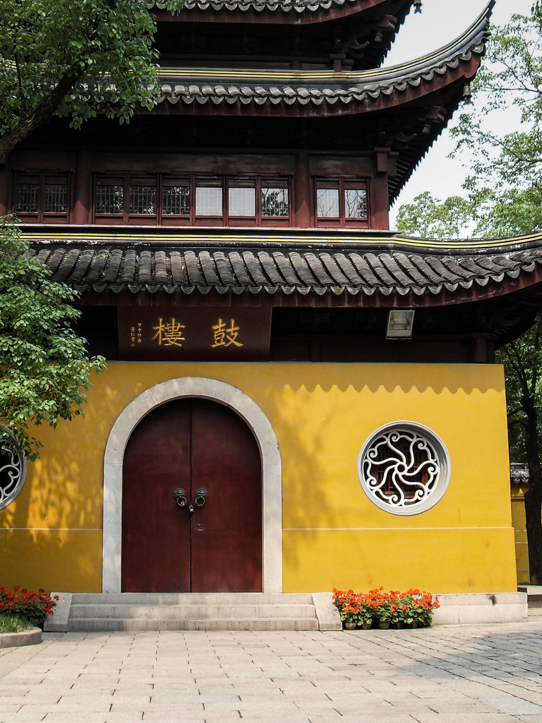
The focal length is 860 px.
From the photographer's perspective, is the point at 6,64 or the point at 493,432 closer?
the point at 6,64

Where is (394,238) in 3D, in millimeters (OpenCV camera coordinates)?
(1711, -1709, 11818)

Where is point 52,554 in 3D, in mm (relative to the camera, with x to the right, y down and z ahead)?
(-2544, 2248, 10054)

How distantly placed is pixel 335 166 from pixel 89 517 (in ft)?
19.7

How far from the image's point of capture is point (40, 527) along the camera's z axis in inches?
397

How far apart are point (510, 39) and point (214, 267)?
10955mm

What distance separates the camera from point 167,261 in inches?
427

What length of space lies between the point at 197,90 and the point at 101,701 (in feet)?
27.2

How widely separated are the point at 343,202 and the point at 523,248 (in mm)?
2602

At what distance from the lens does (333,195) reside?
40.1 ft

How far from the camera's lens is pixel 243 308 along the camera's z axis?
34.6 feet

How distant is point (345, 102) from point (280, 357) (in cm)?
359

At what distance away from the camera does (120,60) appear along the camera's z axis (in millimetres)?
8523

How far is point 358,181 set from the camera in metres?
12.3

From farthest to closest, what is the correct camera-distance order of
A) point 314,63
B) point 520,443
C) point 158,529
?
point 520,443, point 314,63, point 158,529

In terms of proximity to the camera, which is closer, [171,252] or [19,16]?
[19,16]

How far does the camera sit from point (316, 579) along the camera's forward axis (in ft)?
33.8

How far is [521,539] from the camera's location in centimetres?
1908

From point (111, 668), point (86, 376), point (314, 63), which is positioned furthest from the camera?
point (314, 63)

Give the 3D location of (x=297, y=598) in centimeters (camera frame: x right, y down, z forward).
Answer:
(30, 274, 1013)

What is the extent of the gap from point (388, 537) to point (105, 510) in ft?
11.1

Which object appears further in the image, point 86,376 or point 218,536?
point 218,536

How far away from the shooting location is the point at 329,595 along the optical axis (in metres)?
10.1
